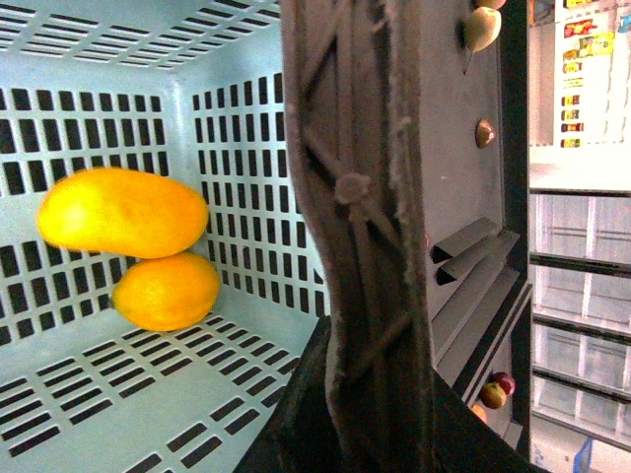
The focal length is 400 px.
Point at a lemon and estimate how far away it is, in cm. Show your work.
Location: (163, 295)
Edges: (114, 304), (219, 283)
Size in pixels = √((219 − 114)² + (304 − 283)²) = 107 px
True size ≈ 8.1 cm
Distance = focal length × true size / size in pixels = 400 × 8.1 / 107 = 30.3 cm
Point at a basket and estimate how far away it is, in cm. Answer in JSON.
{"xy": [161, 88], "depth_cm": 31.5}
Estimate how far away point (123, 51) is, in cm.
27.0
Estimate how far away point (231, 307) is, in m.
0.331
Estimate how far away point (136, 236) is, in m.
0.280
